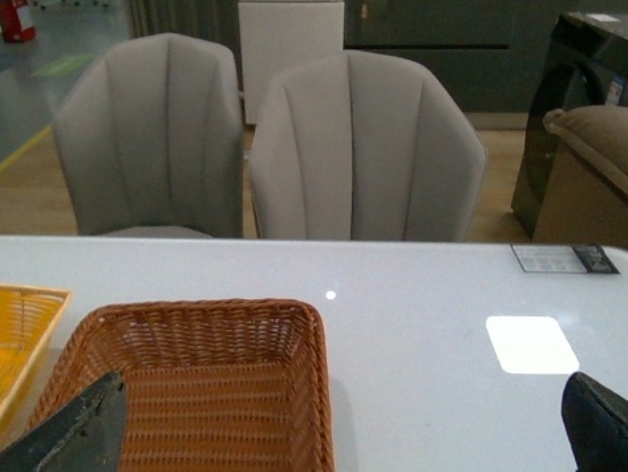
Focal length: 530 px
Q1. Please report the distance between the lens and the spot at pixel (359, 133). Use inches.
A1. About 41.6 inches.

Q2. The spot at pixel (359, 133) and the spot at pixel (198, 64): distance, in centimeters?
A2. About 37.4 centimeters.

